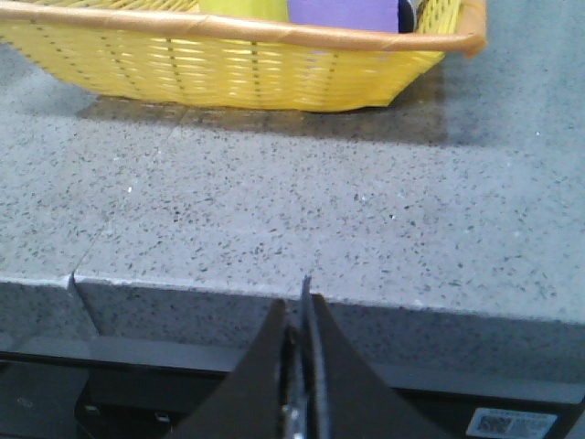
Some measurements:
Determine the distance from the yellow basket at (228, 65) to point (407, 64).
Roughly 0.092 meters.
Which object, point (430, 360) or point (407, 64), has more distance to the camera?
That's point (407, 64).
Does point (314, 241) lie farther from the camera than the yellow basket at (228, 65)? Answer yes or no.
no
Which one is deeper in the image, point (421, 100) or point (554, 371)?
Point (421, 100) is further away.
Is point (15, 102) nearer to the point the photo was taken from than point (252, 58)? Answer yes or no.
no
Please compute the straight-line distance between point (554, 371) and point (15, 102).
Roughly 0.349 meters.
